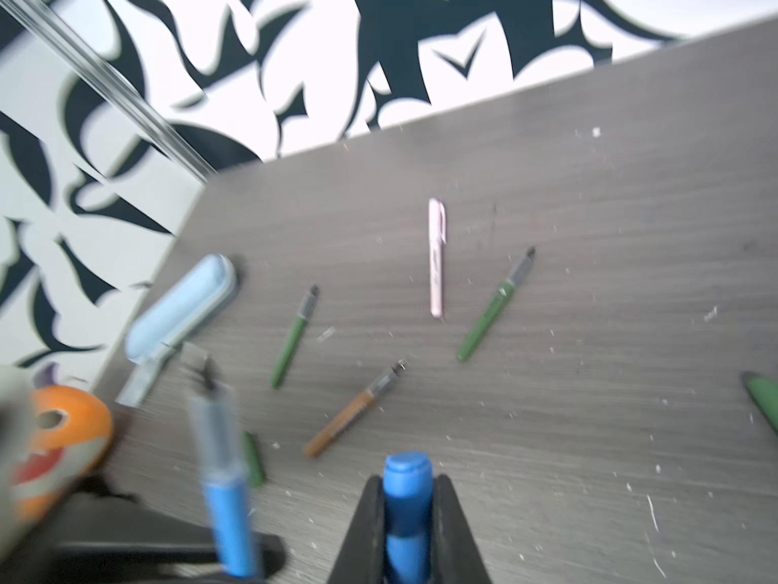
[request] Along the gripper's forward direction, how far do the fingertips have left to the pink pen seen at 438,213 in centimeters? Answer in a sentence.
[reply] The fingertips would draw level with the pink pen seen at 438,213 after a forward move of 32.7 cm.
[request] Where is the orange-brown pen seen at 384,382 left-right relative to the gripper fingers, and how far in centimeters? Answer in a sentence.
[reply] The side-to-side move that centers the gripper on the orange-brown pen seen at 384,382 is 2.9 cm left.
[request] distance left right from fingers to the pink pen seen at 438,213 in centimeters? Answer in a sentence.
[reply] The lateral move that lines the hand up with the pink pen seen at 438,213 is 2.6 cm right.
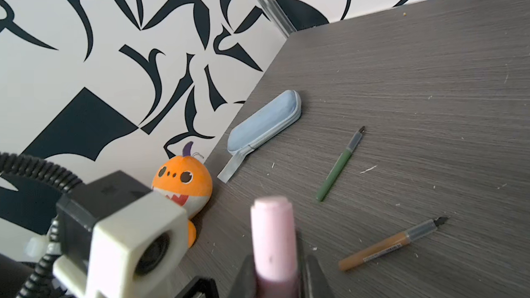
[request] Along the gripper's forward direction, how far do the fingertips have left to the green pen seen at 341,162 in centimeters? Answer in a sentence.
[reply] The fingertips would draw level with the green pen seen at 341,162 after a forward move of 26.2 cm.
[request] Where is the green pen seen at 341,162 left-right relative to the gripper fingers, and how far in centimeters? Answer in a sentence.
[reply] The side-to-side move that centers the gripper on the green pen seen at 341,162 is 7.9 cm right.
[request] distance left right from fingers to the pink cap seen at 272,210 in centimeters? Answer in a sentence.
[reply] The lateral move that lines the hand up with the pink cap is 0.4 cm left.
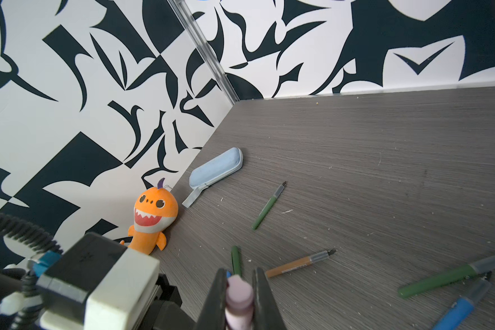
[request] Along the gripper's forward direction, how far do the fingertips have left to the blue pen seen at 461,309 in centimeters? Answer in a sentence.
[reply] The fingertips would draw level with the blue pen seen at 461,309 after a forward move of 6.0 cm.
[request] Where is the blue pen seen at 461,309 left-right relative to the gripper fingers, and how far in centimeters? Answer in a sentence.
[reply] The side-to-side move that centers the gripper on the blue pen seen at 461,309 is 23.8 cm right.
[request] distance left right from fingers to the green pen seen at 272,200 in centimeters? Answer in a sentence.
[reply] The lateral move that lines the hand up with the green pen seen at 272,200 is 6.5 cm right.
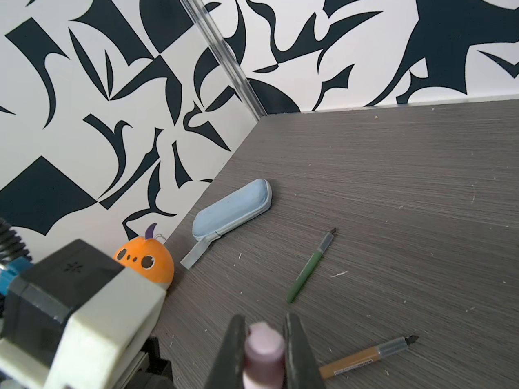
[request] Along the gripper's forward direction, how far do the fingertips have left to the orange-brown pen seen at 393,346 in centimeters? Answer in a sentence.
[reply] The fingertips would draw level with the orange-brown pen seen at 393,346 after a forward move of 11.5 cm.
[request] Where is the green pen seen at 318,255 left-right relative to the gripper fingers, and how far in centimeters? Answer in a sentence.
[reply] The side-to-side move that centers the gripper on the green pen seen at 318,255 is 7.1 cm right.
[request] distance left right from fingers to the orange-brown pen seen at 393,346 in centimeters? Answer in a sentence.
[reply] The lateral move that lines the hand up with the orange-brown pen seen at 393,346 is 12.9 cm right.
